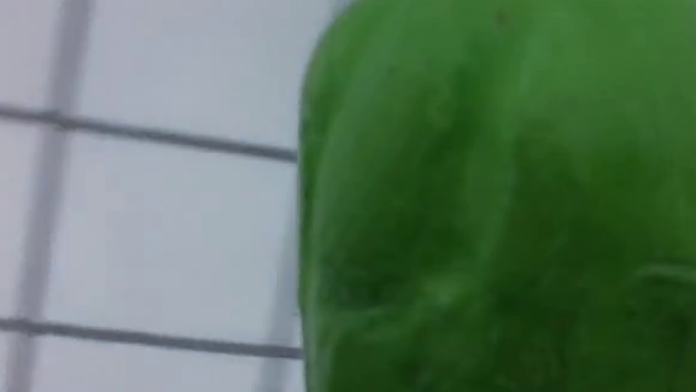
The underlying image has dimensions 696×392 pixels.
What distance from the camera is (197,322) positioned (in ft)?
0.721

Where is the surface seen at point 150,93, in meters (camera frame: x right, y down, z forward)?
(-0.036, -0.019, 0.210)

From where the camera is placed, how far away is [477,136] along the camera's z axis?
0.088 meters

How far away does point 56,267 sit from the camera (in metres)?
0.216

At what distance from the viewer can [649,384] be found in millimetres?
88

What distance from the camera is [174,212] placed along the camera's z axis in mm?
215

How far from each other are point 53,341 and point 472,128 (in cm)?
15.1

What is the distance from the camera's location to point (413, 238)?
90 mm

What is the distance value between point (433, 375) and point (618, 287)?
1.7 centimetres

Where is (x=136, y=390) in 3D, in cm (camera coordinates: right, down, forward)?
(-4.1, 3.8, 22.2)

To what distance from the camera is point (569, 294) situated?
8.7 cm

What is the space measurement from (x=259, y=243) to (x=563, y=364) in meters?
0.134

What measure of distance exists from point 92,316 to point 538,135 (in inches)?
5.90

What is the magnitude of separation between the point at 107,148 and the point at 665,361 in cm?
14.4

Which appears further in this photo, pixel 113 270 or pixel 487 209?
pixel 113 270

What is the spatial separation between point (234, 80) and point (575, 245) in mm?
132

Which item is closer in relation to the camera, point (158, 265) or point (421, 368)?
point (421, 368)

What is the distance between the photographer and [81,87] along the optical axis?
20.9cm

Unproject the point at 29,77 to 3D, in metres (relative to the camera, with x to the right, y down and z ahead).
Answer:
(-0.057, -0.021, 0.208)

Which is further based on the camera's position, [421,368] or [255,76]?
[255,76]

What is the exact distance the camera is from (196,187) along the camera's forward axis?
214mm
